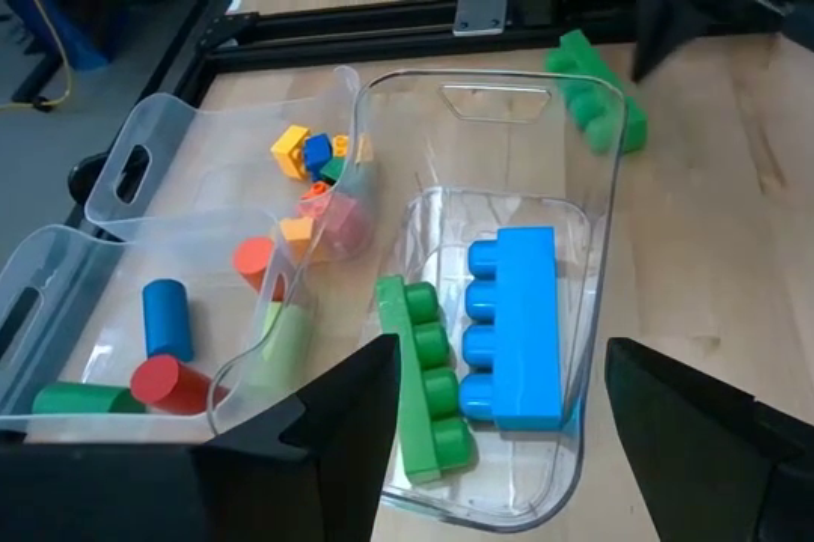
If I crop the image to keep only what lies left of the gripper, will the yellow block seen at (287,148) still be in the crop?
=> Yes
Starting at the camera, which would the arm touch after the longer straight move, the green four-stud block seen at (431,426) or the yellow block seen at (287,148)?
=> The yellow block
Starting at the yellow block seen at (287,148) in the picture, which direction, left or right, leads horizontally to the green four-stud block seen at (431,426)?
=> Right
Moving the red cylinder seen at (169,386) away from the photo's centre by pulling: which side is the puller on, left or right?
=> Left
To move the view from the red cylinder seen at (169,386) over to the green four-stud block seen at (431,426), should the frame pan right or left?
=> Right
